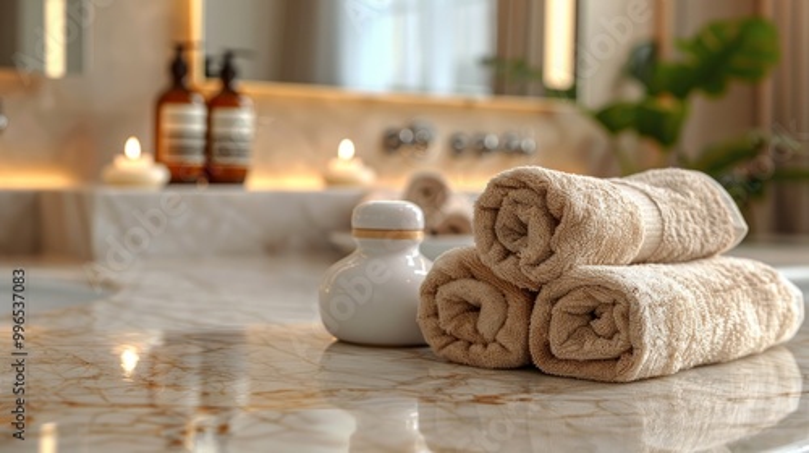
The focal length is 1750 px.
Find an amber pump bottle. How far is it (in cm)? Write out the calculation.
Location: (182, 125)
Edges: (178, 44), (183, 182)
Span in pixels = √((183 - 178)² + (182 - 44)²) = 138 px
Real span ≈ 18.7 cm
Distance = focal length · real span / span in pixels = 1750 · 18.7 / 138 = 237.1 cm
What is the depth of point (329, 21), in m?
2.685
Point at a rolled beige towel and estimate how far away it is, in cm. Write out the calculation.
Location: (659, 317)
Edges: (533, 330), (801, 301)
Span in pixels = √((801 - 533)² + (330 - 301)²) = 270 px
Real span ≈ 20.5 cm
Distance = focal length · real span / span in pixels = 1750 · 20.5 / 270 = 132.9 cm
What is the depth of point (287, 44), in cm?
263.7
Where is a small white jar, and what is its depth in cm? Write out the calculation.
Location: (377, 279)
Edges: (363, 343), (397, 201)
Span in pixels = √((397 - 363)² + (343 - 201)²) = 146 px
Real span ≈ 12.2 cm
Distance = focal length · real span / span in pixels = 1750 · 12.2 / 146 = 146.2 cm
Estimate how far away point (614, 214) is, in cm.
133.4
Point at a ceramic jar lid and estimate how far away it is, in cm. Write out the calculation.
Location: (387, 215)
Edges: (351, 215), (423, 217)
Span in pixels = √((423 - 351)² + (217 - 215)²) = 72 px
Real span ≈ 5.9 cm
Distance = focal length · real span / span in pixels = 1750 · 5.9 / 72 = 143.4 cm
